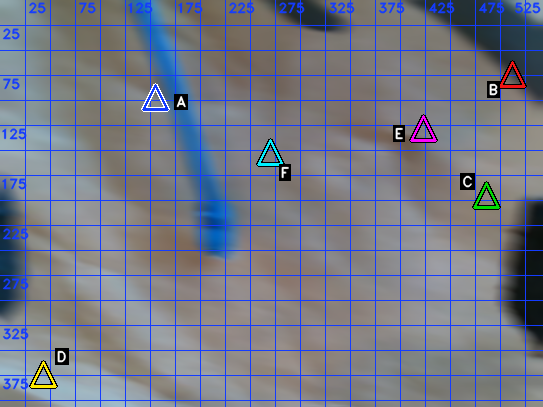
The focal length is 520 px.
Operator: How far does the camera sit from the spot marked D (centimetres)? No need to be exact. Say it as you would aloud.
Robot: twenty-seven centimetres
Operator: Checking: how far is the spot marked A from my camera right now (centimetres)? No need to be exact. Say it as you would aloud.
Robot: twenty-three centimetres
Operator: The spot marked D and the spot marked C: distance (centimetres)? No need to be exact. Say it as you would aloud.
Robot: twenty-four centimetres
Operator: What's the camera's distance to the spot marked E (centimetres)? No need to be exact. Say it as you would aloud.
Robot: twenty-four centimetres
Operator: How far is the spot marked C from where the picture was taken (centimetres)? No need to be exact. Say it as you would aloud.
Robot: twenty-six centimetres
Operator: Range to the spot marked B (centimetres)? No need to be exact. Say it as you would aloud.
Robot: twenty-three centimetres
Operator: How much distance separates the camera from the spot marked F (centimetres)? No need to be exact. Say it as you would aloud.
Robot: twenty-five centimetres
